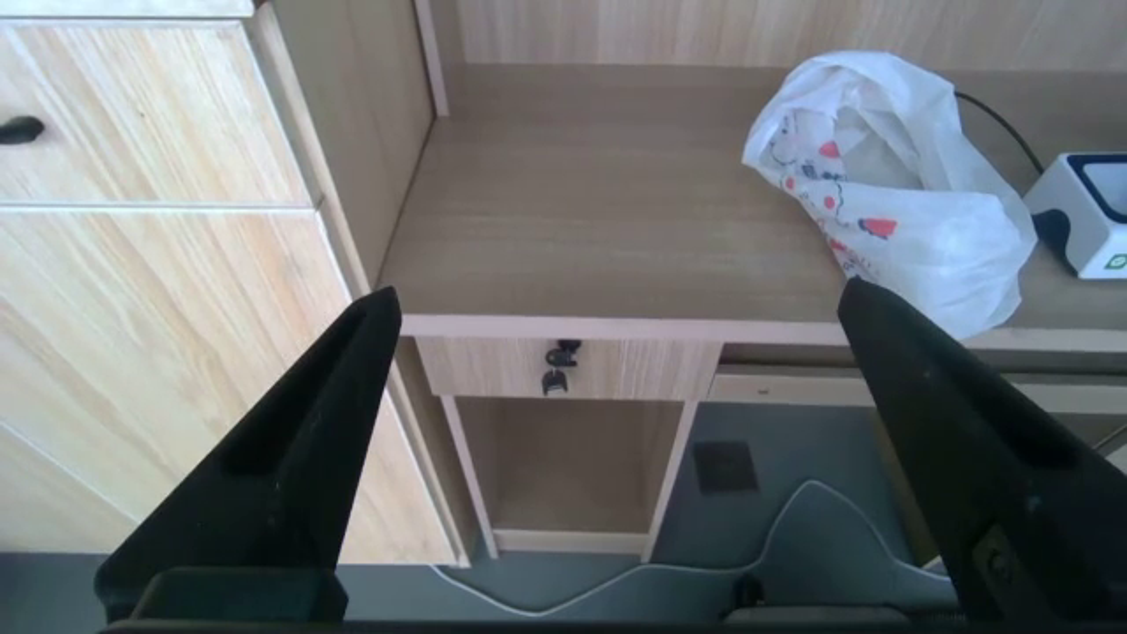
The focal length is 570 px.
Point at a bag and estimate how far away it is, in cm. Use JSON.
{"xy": [858, 143], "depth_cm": 66.4}
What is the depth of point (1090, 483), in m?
0.075
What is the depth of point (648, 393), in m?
0.605
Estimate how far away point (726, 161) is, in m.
0.645
